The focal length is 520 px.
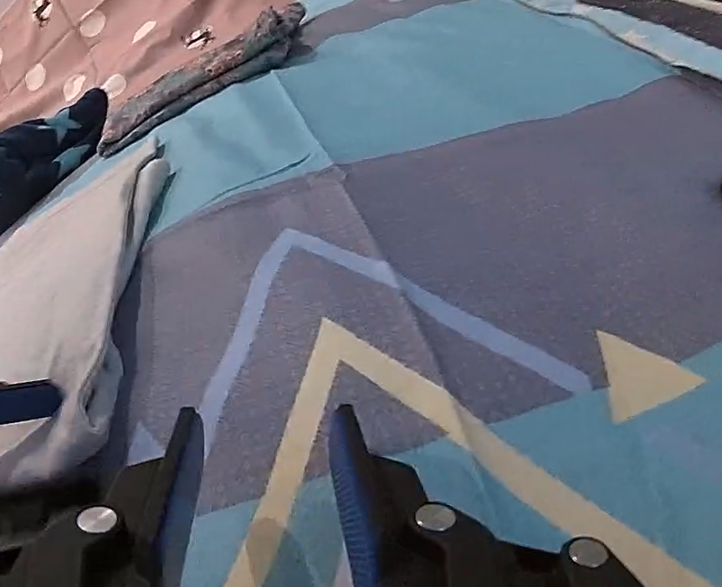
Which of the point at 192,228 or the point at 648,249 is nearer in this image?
the point at 648,249

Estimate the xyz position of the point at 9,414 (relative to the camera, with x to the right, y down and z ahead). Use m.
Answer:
(-0.139, 0.050, 0.168)

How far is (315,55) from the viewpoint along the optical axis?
1.381 feet

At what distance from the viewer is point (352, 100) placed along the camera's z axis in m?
0.32

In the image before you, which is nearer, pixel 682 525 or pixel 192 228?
pixel 682 525

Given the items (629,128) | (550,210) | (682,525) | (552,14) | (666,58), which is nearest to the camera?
(682,525)

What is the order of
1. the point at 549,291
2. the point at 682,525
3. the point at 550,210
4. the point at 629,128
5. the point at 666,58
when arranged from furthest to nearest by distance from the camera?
the point at 666,58
the point at 629,128
the point at 550,210
the point at 549,291
the point at 682,525

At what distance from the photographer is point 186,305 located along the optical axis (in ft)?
0.68

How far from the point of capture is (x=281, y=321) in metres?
0.18

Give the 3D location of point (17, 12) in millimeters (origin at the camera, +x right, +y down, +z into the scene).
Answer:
(-867, -754, 983)

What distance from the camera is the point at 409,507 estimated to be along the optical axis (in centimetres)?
8.7

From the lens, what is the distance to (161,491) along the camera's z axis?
0.08m

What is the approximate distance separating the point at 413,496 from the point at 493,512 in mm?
33

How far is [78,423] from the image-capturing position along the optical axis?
0.539 feet

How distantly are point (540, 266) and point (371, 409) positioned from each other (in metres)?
0.08

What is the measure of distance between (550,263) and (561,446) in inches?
2.91

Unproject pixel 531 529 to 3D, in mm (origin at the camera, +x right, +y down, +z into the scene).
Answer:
(41, 54, 106)

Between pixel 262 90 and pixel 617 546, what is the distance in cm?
38.9

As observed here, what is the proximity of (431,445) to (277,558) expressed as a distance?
0.05m

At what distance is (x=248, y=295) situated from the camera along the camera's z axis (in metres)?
0.19

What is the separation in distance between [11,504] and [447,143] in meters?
0.25

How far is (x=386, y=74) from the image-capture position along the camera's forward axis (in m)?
0.34

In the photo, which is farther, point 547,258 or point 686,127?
point 686,127
